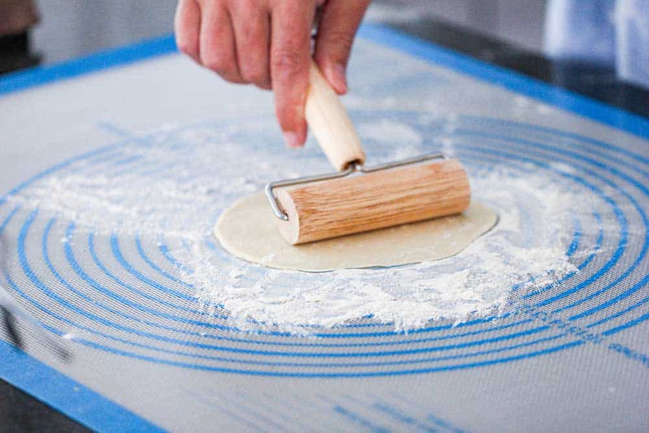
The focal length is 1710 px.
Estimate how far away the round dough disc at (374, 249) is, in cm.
90.1
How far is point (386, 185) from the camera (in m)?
0.907
